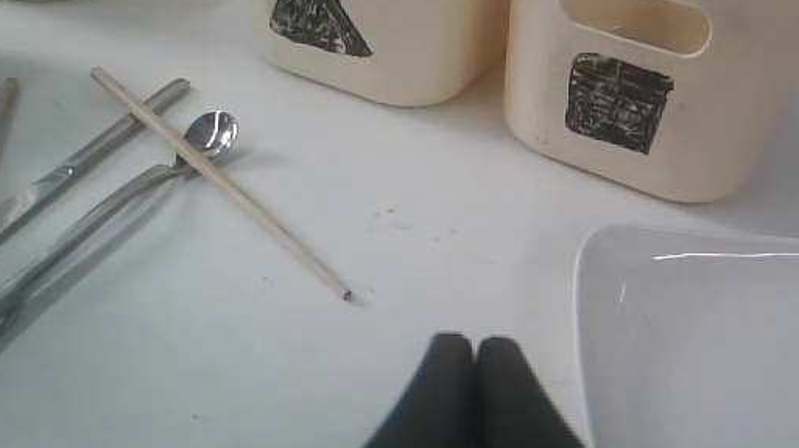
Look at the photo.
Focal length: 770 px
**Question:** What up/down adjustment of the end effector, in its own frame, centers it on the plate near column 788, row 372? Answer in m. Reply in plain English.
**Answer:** The up/down offset of the plate near column 788, row 372 from the tool axis, in the gripper's own frame, is 0.13 metres down.

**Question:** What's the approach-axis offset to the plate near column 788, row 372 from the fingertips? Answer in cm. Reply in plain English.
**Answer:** In the pointing direction, the distance still to close between the jaws and the plate near column 788, row 372 is 19 centimetres.

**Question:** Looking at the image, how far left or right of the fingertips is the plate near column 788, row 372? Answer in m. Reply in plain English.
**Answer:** To be in line with the plate near column 788, row 372, the fingertips should slide 0.14 metres right.

